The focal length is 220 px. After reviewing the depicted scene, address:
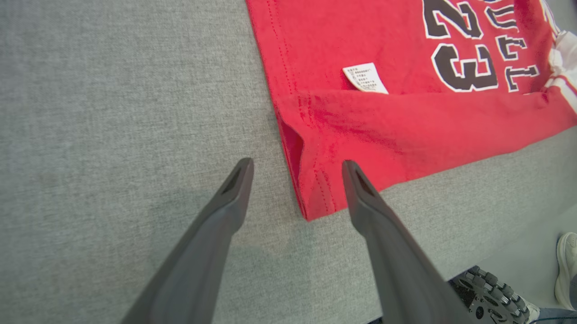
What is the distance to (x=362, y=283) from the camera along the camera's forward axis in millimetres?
149

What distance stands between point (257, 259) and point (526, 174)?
273mm

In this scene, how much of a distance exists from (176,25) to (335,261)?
0.169 meters

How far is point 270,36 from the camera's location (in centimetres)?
13.2

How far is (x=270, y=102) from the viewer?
13.2cm

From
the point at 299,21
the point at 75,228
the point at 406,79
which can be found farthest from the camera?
the point at 406,79

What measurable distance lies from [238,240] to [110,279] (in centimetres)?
6.3

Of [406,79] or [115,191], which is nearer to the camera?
[115,191]

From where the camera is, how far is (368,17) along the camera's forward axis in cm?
15.7

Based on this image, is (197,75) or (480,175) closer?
(197,75)

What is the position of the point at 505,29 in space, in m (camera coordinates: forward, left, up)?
(0.207, -0.218, 0.127)

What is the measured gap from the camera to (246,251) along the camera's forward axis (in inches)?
4.84

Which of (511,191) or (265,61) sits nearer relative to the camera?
(265,61)

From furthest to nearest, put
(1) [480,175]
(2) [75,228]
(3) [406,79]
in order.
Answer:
(1) [480,175], (3) [406,79], (2) [75,228]

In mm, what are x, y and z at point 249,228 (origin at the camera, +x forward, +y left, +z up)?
(123, 21, -41)

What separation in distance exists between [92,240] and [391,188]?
0.175m

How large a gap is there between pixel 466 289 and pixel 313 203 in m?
0.505

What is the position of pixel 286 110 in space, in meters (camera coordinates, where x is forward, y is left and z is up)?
(0.123, 0.001, 0.025)

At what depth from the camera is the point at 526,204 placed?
0.703 feet

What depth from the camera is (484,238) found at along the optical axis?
7.66 inches

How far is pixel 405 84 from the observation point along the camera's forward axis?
0.522ft

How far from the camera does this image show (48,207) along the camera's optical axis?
96 millimetres

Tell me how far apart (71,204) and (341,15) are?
190 millimetres
